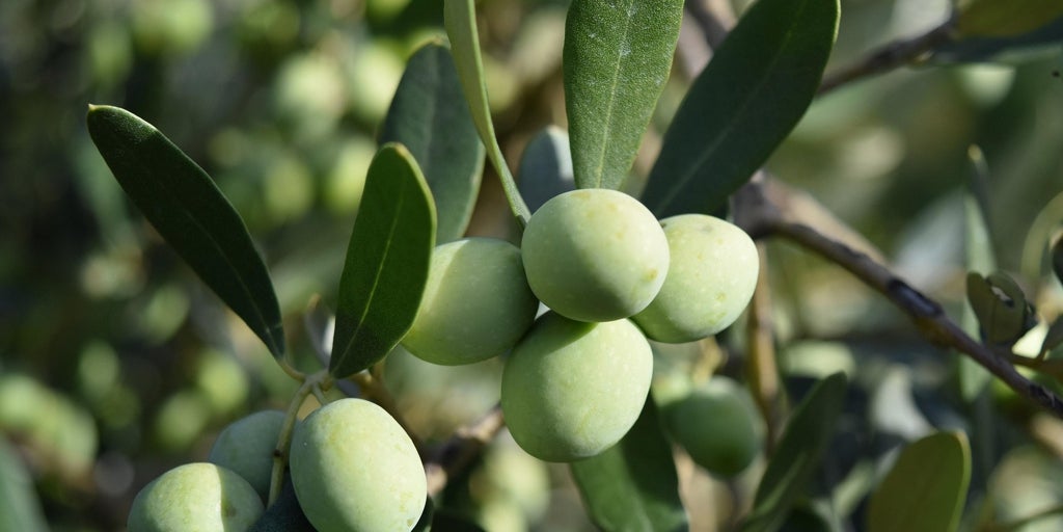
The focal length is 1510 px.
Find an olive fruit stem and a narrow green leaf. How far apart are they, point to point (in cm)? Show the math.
Olive fruit stem: at (291, 427), depth ~ 19.4 cm
Narrow green leaf: at (189, 216), depth ~ 20.4 cm
Difference in the image plane ~ 3.1 cm
Depth difference = 20.4 - 19.4 = 1.0 cm
Distance = sqrt(difference in the image plane**2 + depth difference**2) = sqrt(3.1**2 + 1.0**2) = 3.3 cm
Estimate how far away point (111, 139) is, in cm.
19.4
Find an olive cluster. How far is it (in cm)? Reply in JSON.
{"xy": [584, 314], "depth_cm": 18.3}
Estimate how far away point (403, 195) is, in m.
0.176
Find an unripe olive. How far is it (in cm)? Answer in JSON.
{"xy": [575, 387], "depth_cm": 18.6}
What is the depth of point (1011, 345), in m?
0.216
